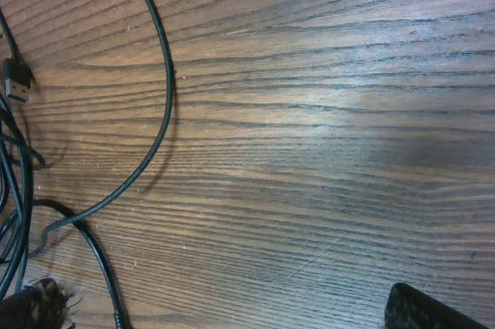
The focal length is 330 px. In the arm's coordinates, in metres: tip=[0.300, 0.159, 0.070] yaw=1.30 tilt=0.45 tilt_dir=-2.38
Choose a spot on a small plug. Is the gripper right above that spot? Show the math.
Small plug: at (17, 73)
Spot straight below the gripper: (291, 219)
Error right in the picture ≈ -0.184 m
Error up in the picture ≈ 0.079 m
Picture right, in the arm's axes = (cos(yaw), sin(yaw)) = (cos(1.30), sin(1.30)) = (0.267, 0.964)
Picture up, in the arm's axes = (-sin(yaw), cos(yaw)) = (-0.964, 0.267)
Move = error right × picture right + error up × picture up = -0.184 × (0.267, 0.964) + 0.079 × (-0.964, 0.267) = (-0.125, -0.156) m
Target = tip + move = (0.300, 0.159) + (-0.125, -0.156) = (0.175, 0.003) m
Length of the move = √((-0.125)² + (-0.156)²) = 0.200 m
Lined up (within 0.02 m)? 0.200 ≥ 0.02, so no
